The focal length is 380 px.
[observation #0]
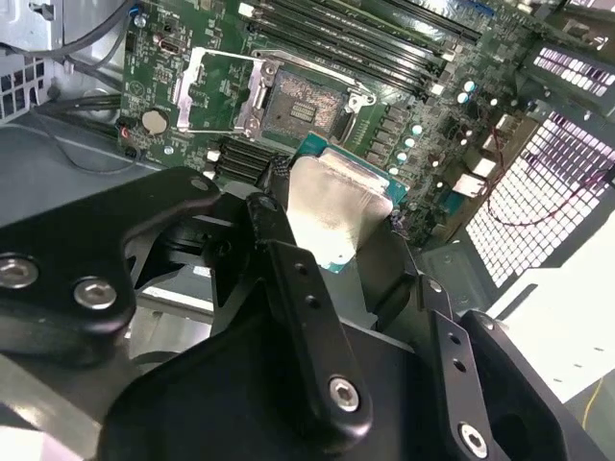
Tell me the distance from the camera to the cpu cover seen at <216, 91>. 303 mm
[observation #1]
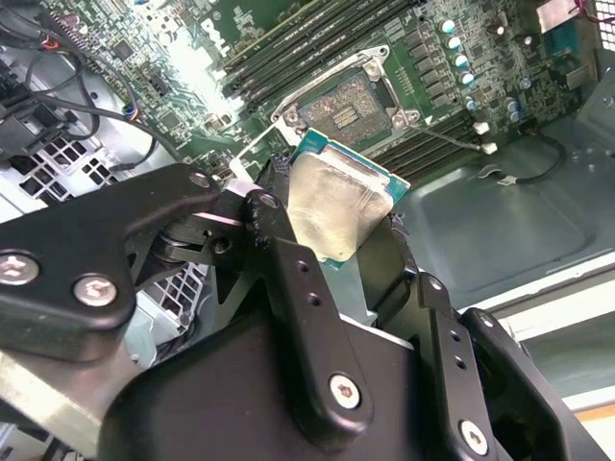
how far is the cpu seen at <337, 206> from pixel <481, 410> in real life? 87 mm
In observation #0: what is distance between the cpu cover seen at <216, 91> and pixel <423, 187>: 198 mm
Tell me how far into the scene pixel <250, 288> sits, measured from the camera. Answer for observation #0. 92 mm
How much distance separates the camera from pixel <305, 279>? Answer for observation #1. 84 mm
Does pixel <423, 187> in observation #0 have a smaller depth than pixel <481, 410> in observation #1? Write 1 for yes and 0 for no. 0
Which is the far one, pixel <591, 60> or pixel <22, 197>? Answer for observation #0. pixel <22, 197>
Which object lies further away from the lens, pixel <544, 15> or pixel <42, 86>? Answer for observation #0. pixel <42, 86>
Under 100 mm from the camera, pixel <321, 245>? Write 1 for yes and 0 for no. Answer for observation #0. 0
